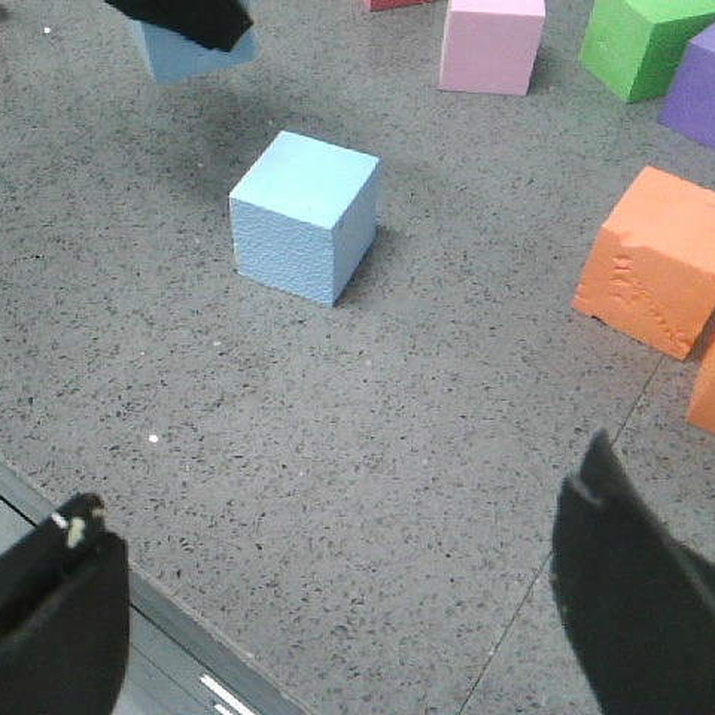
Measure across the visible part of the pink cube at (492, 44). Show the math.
True size: about 6.3 cm
Edges: (444, 41), (537, 48)
Size in pixels = sqrt((537 - 444)^2 + (48 - 41)^2) = 93 px
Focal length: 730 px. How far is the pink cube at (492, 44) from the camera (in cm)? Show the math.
Depth = focal length * true size / size in pixels = 730 * 6.3 / 93 = 49.5 cm
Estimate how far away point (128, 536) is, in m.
0.321
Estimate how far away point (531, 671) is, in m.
0.287
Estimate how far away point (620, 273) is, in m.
0.368
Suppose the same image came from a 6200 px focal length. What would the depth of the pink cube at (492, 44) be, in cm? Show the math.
Depth = focal length * true size / size in pixels = 6200 * 6.3 / 93 = 420.0 cm
